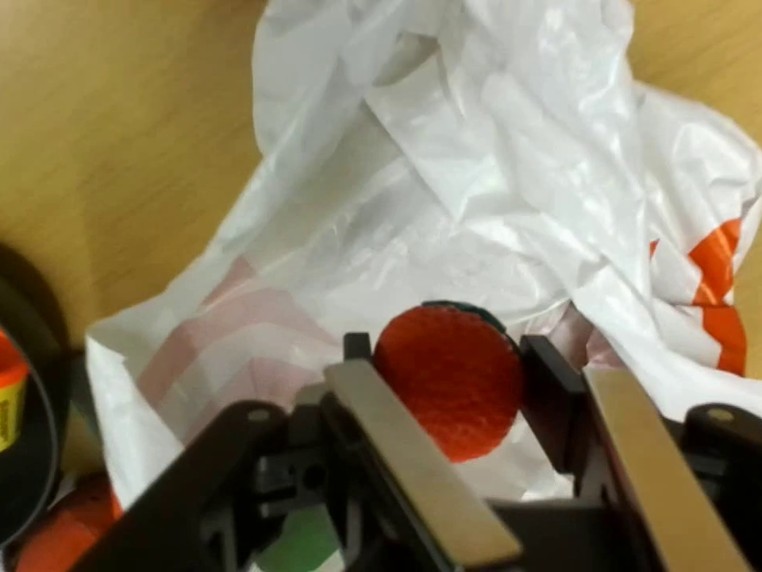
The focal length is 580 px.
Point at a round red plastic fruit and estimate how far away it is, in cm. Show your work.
Position in the image: (455, 386)
Endpoints: (407, 310), (507, 433)
Apparent size = sqrt((507 - 407)^2 + (433 - 310)^2) = 159 px
Physical size ≈ 4.2 cm
Depth = focal length * physical size / apparent size = 580 * 4.2 / 159 = 15.3 cm
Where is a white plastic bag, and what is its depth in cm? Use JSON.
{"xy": [418, 231], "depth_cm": 28.4}
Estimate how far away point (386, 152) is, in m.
0.265
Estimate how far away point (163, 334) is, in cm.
23.0
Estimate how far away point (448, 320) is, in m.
0.156
